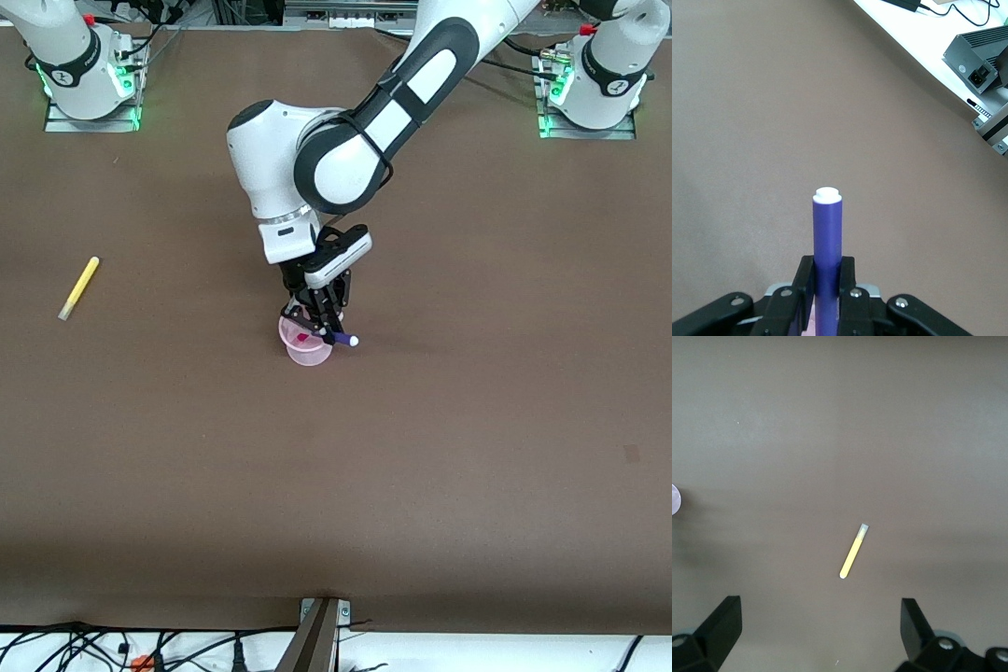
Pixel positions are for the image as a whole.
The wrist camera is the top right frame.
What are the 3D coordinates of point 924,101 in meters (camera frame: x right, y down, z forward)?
(0.140, -0.110, 0.449)

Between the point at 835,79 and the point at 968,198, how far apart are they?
0.262m

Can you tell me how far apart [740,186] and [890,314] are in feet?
0.760

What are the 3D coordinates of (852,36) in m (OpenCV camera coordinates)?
(0.023, -0.236, 0.486)

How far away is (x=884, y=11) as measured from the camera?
0.575 metres

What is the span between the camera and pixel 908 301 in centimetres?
10.8

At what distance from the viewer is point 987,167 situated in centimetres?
41.1

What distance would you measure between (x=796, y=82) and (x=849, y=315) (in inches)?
13.88

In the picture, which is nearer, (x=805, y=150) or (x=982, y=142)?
(x=805, y=150)

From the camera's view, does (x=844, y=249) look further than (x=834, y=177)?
No

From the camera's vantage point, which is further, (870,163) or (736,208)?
(870,163)

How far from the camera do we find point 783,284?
0.420ft

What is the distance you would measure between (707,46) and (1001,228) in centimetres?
47.9

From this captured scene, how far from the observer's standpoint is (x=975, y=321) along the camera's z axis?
0.952ft

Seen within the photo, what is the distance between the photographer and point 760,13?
44.9 cm

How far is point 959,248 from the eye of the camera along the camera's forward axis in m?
0.330

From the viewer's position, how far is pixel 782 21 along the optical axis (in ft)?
1.485

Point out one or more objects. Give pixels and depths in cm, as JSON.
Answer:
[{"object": "purple pen", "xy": [827, 232], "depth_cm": 13.9}]
